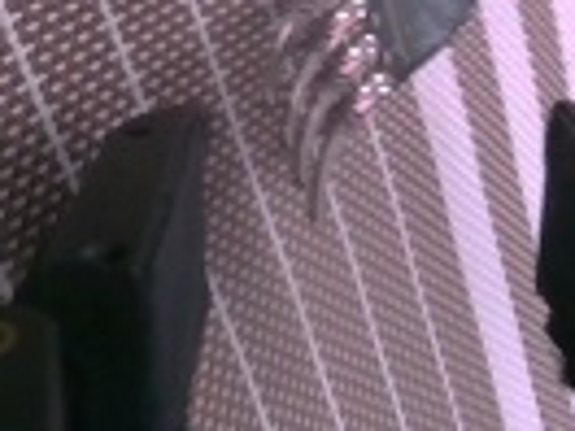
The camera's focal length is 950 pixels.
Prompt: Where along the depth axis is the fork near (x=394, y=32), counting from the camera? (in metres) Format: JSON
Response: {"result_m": 0.146}

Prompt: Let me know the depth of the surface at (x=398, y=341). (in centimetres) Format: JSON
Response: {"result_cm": 16.0}

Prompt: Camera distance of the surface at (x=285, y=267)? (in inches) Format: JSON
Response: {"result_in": 5.4}

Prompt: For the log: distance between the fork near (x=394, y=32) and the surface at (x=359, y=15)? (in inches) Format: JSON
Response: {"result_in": 0.3}

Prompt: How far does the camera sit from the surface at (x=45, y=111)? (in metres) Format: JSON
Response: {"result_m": 0.107}

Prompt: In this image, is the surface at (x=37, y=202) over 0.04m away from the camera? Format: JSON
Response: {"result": true}

